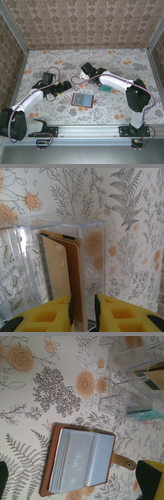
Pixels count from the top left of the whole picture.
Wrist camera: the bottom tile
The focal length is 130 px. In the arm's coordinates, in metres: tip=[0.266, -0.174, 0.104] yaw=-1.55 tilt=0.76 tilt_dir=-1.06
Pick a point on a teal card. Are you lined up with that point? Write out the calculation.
Teal card: at (146, 414)
Spot straight below the gripper: (23, 439)
Offset right in the picture ≈ 0.262 m
Offset up in the picture ≈ 0.017 m
Picture right, in the arm's axes = (cos(yaw), sin(yaw)) = (cos(-1.55), sin(-1.55)) = (0.021, -1.000)
Picture up, in the arm's axes = (-sin(yaw), cos(yaw)) = (1.000, 0.021)
Move = offset right × picture right + offset up × picture up = 0.262 × (0.021, -1.000) + 0.017 × (1.000, 0.021) = (0.023, -0.262) m
Goal = tip + move = (0.266, -0.174) + (0.023, -0.262) = (0.289, -0.436) m
Length of the move = √(0.023² + (-0.262)²) = 0.263 m
Lined up (within 0.02 m)? 0.263 ≥ 0.02, so no
